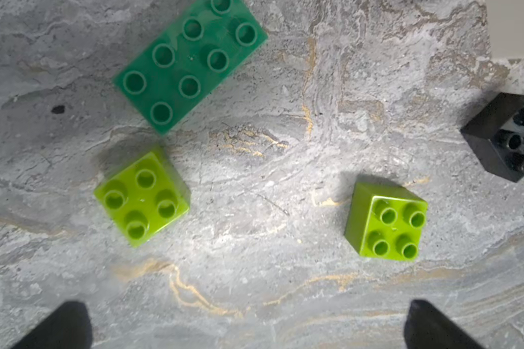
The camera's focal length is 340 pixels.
- Reading the picture upward from its lower edge, which comes last, the lime brick at column 145, row 197 or the dark-green rectangular plastic brick at column 216, row 35?
= the dark-green rectangular plastic brick
- Does moving the lime brick at column 145, row 197 to the image centre require increasing its x-coordinate?
= yes
- Suppose a haze effect is added that grows stronger toward the top of the picture; which of the dark-green rectangular plastic brick at column 216, row 35 or the lime brick at column 145, row 197 looks hazier?
= the dark-green rectangular plastic brick
- Could the gripper sweep through the whole right half of the photo and hit the lime brick at column 145, row 197?
= no
